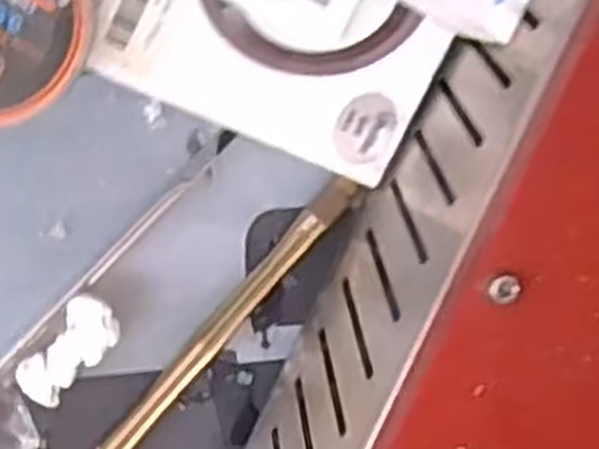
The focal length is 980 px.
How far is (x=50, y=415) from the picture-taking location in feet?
0.893

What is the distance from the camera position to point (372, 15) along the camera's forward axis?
0.251m

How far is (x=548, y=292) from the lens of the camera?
225 millimetres

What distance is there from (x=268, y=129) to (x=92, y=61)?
0.053 meters

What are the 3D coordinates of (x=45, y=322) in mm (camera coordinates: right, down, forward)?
(-70, 27, 264)

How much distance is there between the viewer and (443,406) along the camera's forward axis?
8.75 inches

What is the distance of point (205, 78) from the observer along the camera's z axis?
0.237m

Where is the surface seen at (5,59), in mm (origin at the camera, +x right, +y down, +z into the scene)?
(-64, -36, 205)

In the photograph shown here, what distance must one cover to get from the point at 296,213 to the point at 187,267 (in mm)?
36

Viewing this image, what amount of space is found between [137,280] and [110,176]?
0.102 ft

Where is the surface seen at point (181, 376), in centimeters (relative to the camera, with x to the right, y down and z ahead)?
(-3.4, 4.3, 28.0)

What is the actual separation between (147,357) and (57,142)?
0.221 ft

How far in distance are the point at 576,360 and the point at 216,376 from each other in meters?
0.105

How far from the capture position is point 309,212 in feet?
0.934

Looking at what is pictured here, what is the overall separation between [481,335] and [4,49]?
0.120 meters

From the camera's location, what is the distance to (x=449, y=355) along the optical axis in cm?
22.1

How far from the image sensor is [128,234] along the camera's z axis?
270mm

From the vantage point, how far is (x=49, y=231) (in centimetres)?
26.0
